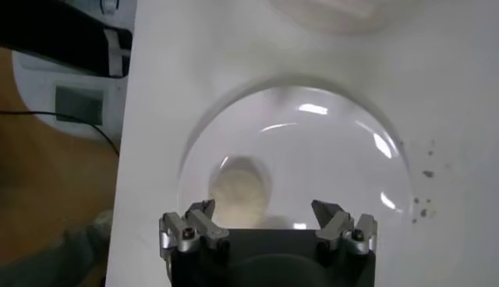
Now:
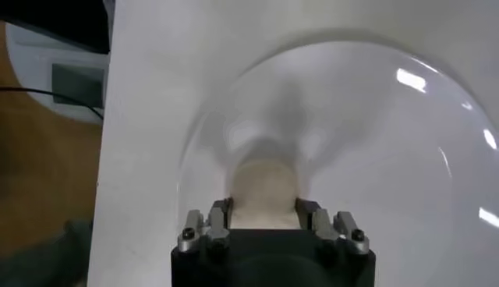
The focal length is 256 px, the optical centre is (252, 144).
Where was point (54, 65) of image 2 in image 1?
[57, 87]
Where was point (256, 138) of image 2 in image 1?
[234, 156]
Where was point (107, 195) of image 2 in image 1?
[123, 199]
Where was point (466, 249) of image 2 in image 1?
[384, 233]
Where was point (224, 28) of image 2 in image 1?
[210, 76]
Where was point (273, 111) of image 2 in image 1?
[245, 136]
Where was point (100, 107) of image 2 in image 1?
[101, 124]
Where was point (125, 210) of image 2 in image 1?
[137, 210]
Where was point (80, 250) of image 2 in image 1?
[79, 257]
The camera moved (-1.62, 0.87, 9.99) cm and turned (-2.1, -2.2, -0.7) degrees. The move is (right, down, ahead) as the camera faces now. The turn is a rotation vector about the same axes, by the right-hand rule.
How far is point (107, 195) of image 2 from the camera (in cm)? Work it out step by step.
In image 1: (123, 199)
Lens distortion: small
Corrected for the turn = (123, 199) rotated by (2.1, 2.2, 0.7) degrees = (135, 187)
Disparity in x = 135 - 107 = 28 px
Pixels from centre = 135 - 252 = -117 px
Depth = (focal length * move right - pixels from centre * move ahead) / disparity = (256 * (-1.62) - (-117) * 9.99) / 28 = (-414.72 - (-1168.83)) / 28 = 754.11 / 28 = 26.9 cm
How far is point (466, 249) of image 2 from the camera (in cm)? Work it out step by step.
In image 1: (384, 233)
Lens distortion: small
Corrected for the turn = (384, 233) rotated by (2.1, 2.2, 0.7) degrees = (394, 226)
Disparity in x = 394 - 466 = -72 px
Pixels from centre = 394 - 252 = 142 px
Depth = (focal length * move right - pixels from centre * move ahead) / disparity = (256 * (-1.62) - 142 * 9.99) / (-72) = (-414.72 - 1418.58) / (-72) = -1833.3 / (-72) = 25.5 cm
